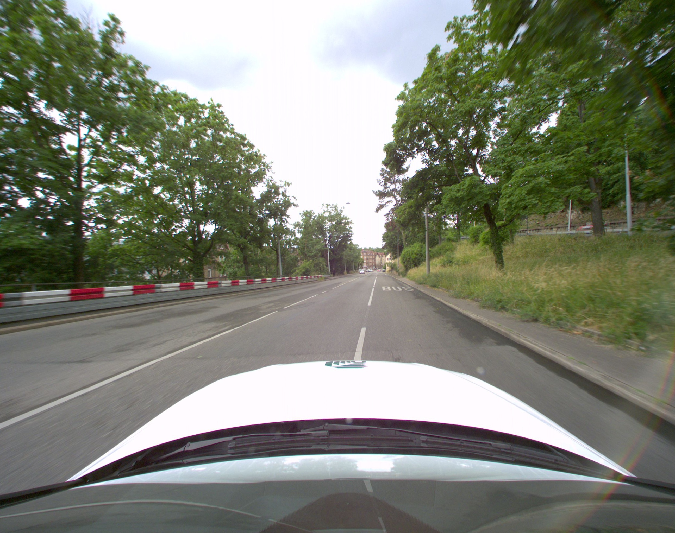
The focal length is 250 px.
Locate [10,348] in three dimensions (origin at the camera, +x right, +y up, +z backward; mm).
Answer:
(-6083, -1517, -4629)

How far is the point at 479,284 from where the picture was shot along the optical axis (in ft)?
35.6

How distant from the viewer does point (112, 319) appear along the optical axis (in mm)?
7271

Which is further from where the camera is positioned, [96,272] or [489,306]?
[96,272]

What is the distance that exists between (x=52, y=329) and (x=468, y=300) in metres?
13.4

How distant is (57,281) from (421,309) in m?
13.5

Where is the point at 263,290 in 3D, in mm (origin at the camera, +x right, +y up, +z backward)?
(-5681, -1838, -18198)

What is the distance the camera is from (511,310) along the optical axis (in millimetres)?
6710

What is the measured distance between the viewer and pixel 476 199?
43.0 feet

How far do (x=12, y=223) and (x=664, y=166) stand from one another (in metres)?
17.7

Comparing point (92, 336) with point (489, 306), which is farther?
point (489, 306)

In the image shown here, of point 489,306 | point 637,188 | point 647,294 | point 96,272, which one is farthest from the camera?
point 96,272

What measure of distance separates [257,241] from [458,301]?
70.8 ft

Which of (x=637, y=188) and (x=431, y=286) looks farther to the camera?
(x=431, y=286)

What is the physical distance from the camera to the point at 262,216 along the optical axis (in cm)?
2475

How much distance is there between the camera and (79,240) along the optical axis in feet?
34.4

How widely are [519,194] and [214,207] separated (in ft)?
53.3

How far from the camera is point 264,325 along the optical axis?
6717 millimetres

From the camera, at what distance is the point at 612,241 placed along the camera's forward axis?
18840 millimetres

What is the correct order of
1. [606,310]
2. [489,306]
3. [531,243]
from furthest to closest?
[531,243] → [489,306] → [606,310]

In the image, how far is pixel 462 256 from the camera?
108 feet

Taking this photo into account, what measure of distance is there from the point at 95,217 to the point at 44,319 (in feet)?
26.3

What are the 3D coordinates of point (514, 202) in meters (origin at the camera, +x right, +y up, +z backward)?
(7.30, 2.64, -10.71)
